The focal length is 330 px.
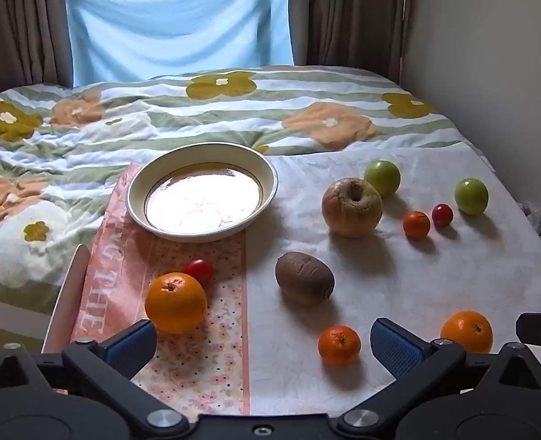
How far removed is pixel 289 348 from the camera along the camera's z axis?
298mm

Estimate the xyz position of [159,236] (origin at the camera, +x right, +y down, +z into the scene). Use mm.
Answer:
(-127, 18, 368)

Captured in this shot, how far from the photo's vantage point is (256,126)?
98.3 centimetres

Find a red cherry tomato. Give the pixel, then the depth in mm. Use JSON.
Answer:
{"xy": [197, 270], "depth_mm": 337}

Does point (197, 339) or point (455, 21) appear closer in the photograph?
point (197, 339)

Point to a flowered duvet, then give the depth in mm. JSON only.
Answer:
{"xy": [180, 114], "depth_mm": 1044}

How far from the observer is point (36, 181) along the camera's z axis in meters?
0.82

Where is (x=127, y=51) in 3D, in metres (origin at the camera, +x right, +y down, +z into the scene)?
(-0.706, -0.862, 1.419)

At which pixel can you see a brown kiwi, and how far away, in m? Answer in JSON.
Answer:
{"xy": [305, 278], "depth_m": 0.318}

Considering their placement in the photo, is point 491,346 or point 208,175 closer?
point 491,346

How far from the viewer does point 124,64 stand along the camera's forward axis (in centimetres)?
145.8

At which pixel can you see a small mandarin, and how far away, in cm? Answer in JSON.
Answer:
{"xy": [338, 345], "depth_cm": 27.2}

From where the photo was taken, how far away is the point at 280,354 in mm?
293

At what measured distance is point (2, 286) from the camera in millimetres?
551

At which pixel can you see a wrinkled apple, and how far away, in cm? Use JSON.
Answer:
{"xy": [352, 207], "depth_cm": 36.5}

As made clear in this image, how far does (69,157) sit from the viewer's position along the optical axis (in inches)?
35.75

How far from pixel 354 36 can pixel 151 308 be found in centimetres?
159.8

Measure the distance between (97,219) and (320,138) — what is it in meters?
0.62

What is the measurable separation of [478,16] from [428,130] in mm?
549

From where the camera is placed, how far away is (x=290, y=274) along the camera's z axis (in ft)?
1.07

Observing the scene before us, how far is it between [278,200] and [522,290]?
0.36 metres

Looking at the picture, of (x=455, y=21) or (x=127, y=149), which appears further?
(x=455, y=21)

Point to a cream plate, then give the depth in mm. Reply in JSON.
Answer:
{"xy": [201, 190], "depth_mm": 457}
